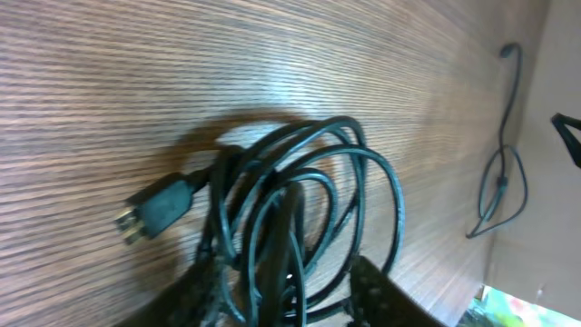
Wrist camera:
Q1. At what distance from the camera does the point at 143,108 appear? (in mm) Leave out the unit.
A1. 107

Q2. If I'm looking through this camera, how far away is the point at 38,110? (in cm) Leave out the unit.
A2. 8.7

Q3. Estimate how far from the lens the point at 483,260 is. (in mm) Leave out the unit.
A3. 690

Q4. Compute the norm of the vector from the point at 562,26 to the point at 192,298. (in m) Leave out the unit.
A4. 0.861

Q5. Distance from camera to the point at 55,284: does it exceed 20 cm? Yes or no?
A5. no

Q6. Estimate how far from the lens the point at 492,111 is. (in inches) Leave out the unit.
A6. 18.3

